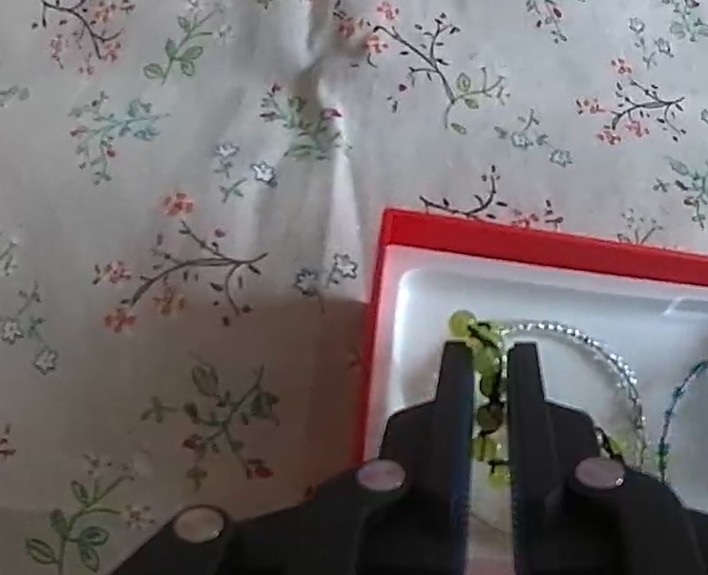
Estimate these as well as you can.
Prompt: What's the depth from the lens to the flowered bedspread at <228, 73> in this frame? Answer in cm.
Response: 24.2

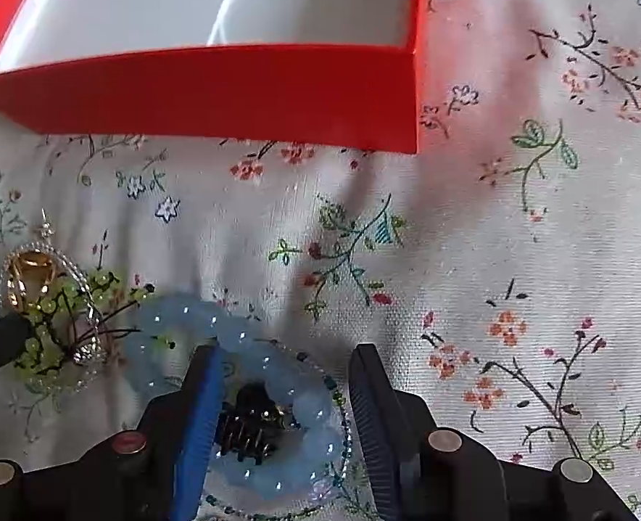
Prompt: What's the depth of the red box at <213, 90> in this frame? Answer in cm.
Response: 12.0

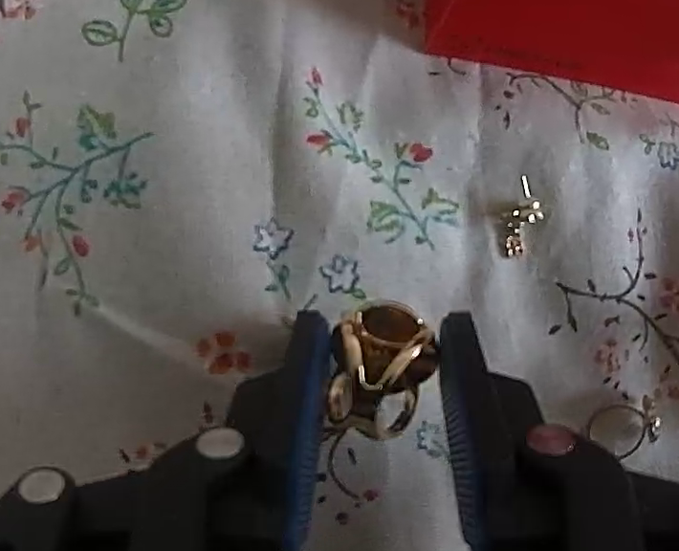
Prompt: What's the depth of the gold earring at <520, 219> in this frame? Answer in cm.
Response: 15.2

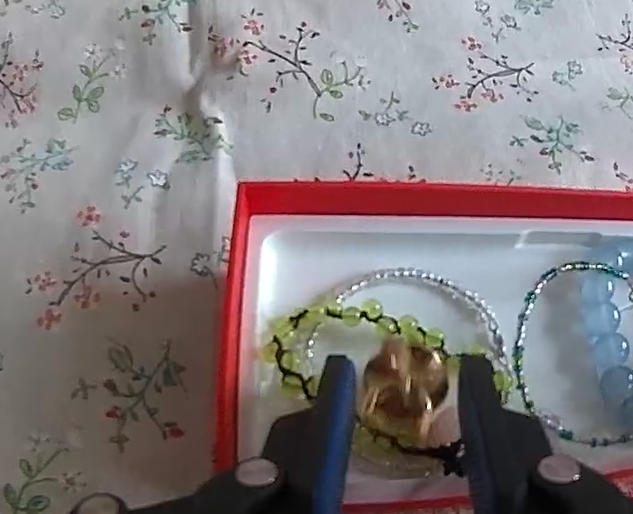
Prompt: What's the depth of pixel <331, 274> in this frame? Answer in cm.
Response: 16.0

